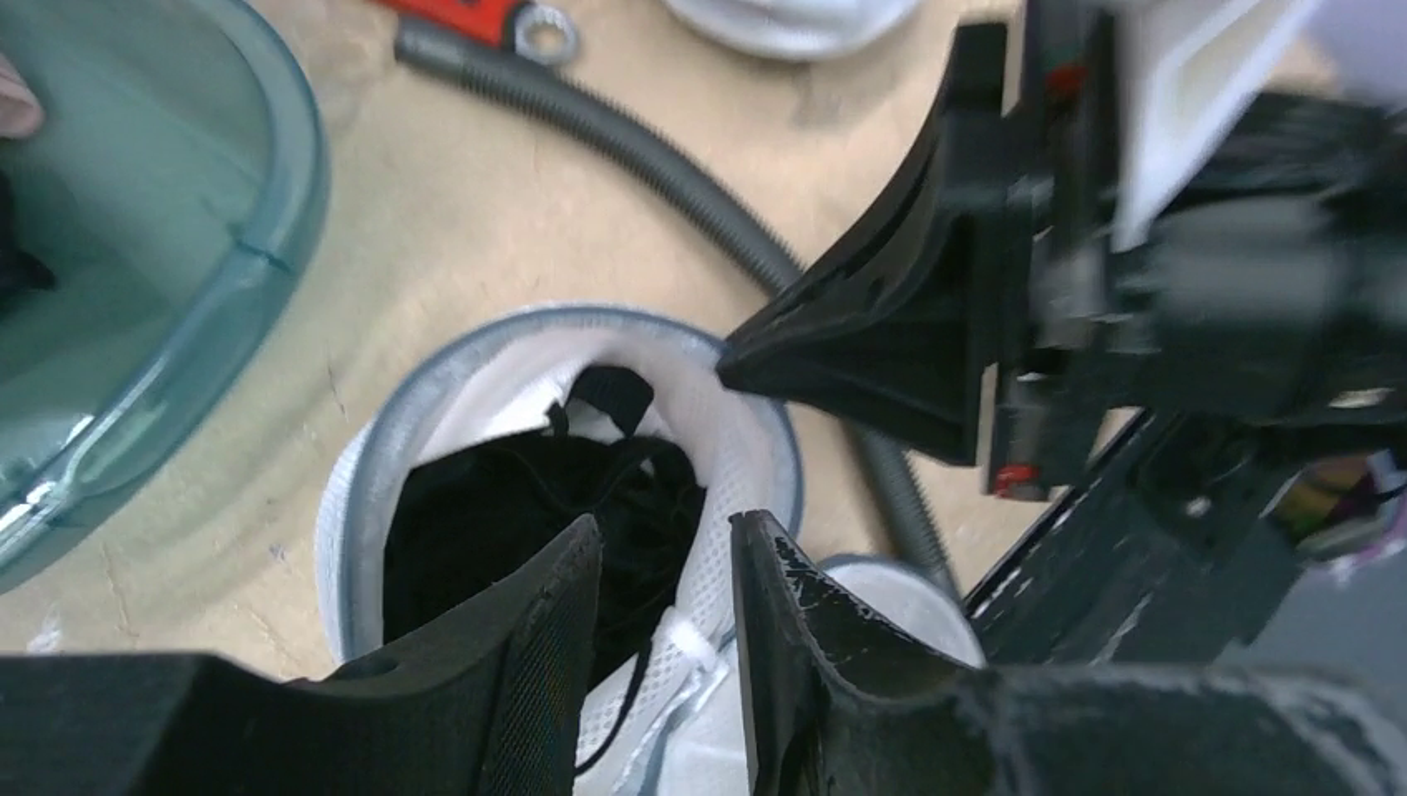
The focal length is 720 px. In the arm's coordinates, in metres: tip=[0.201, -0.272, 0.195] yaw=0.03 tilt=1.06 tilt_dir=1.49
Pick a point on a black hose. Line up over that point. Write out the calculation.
Black hose: pixel (505, 78)
Going straight down, the gripper lands at: (630, 540)
Gap right in the picture ≈ -0.060 m
Gap up in the picture ≈ 0.218 m
Picture right, in the arm's axes = (cos(yaw), sin(yaw)) = (cos(0.03), sin(0.03)) = (1.000, 0.030)
Picture up, in the arm's axes = (-sin(yaw), cos(yaw)) = (-0.030, 1.000)
Move = gap right * picture right + gap up * picture up = -0.060 * (1.000, 0.030) + 0.218 * (-0.030, 1.000) = (-0.067, 0.216) m
Target = tip + move = (0.201, -0.272) + (-0.067, 0.216) = (0.134, -0.056) m
Distance to move = sqrt((-0.067)^2 + 0.216^2) = 0.226 m
Lined up before moving (within 0.02 m)? 0.226 >= 0.02, so no
